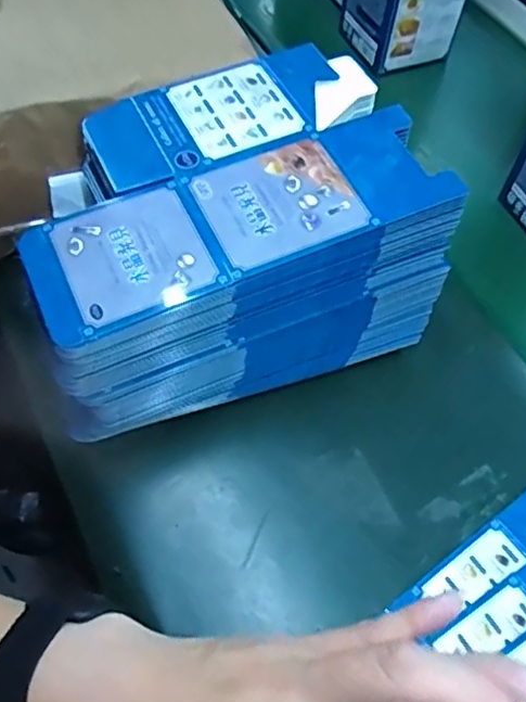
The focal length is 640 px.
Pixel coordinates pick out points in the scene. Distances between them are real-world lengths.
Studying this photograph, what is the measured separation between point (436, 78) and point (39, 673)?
0.611 metres

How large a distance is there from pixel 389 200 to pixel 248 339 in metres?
0.111

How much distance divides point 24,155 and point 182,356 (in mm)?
181

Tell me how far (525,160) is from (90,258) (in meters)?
0.341

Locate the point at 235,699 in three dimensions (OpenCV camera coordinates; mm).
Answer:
(-9, 110, 201)

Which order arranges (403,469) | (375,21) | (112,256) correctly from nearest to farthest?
(112,256) → (403,469) → (375,21)

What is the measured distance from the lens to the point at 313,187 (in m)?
0.362

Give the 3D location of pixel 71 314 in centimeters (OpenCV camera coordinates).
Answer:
(-9.6, -1.8, 32.1)

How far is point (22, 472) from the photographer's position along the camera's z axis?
60.7 cm

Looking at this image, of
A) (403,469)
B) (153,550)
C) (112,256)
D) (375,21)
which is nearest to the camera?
(112,256)

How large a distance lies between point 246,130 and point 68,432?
213 mm

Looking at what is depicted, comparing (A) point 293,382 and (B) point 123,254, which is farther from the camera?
(A) point 293,382

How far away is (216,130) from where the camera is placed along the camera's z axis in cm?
38.6

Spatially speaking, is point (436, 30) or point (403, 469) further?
point (436, 30)

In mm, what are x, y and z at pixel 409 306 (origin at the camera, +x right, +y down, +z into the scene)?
(98, -30, 426)

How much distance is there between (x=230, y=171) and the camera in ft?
1.206

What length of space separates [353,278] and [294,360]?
69 mm

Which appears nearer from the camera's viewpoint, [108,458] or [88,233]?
[88,233]

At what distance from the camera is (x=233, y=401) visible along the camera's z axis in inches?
16.70

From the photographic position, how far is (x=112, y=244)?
1.129 ft

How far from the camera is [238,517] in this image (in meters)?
0.392

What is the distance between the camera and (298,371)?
424 mm

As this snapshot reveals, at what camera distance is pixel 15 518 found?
1.938 feet
